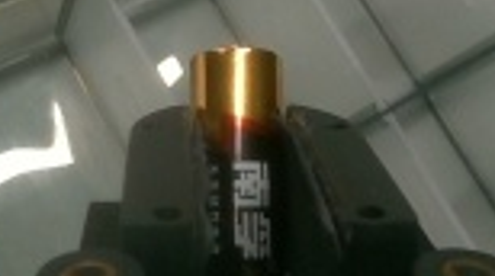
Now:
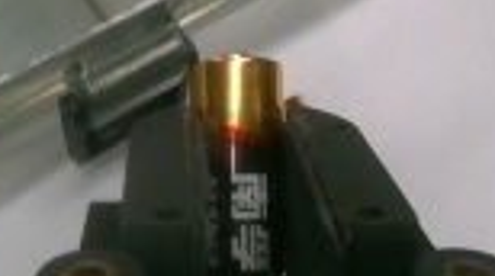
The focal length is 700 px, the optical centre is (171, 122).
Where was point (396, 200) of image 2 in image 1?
on the gripper
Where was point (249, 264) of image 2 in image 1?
moved
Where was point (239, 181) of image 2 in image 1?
moved
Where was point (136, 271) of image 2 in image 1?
on the gripper
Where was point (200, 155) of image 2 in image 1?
on the gripper
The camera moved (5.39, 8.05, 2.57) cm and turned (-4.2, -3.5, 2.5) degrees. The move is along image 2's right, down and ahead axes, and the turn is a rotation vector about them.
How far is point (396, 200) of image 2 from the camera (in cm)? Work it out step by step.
In image 1: it moves with the camera, so can't triangulate
Estimated depth ≈ 7.8 cm
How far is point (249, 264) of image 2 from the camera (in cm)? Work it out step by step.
In image 1: it moved, so can't triangulate
Estimated depth ≈ 9.2 cm
